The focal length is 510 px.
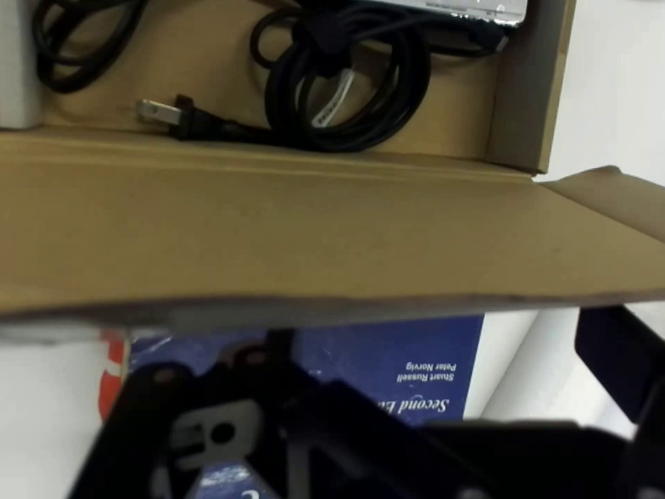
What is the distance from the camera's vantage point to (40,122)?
207 millimetres

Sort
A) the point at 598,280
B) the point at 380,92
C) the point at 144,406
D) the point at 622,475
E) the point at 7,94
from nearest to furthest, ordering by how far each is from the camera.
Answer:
the point at 622,475 < the point at 144,406 < the point at 598,280 < the point at 7,94 < the point at 380,92

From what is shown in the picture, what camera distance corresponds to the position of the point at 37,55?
0.196m

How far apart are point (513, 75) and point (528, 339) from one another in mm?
171

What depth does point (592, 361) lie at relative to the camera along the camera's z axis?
0.147 meters

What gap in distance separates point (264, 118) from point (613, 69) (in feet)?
0.733

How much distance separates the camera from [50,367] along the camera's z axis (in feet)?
0.795

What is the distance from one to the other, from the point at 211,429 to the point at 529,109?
23.9 centimetres

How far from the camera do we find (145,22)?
220mm

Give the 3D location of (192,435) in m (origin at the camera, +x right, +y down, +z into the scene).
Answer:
(-0.030, 0.040, 0.110)

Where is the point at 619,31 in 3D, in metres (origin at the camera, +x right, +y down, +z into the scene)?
(0.175, -0.133, 0.310)

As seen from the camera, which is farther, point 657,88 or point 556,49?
point 657,88

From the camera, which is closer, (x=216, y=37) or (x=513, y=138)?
(x=216, y=37)

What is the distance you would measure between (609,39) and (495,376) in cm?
22.3

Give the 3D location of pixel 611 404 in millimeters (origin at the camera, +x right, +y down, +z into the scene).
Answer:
(210, 117, 381)

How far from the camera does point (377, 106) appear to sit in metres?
0.257

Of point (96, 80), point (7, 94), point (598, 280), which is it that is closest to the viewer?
point (598, 280)

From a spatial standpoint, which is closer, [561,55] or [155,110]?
[155,110]

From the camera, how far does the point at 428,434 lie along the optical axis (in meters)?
0.092

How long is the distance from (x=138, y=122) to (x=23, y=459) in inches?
6.72

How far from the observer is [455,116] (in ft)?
0.939

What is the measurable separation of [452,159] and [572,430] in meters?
0.206

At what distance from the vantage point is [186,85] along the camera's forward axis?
0.231 m
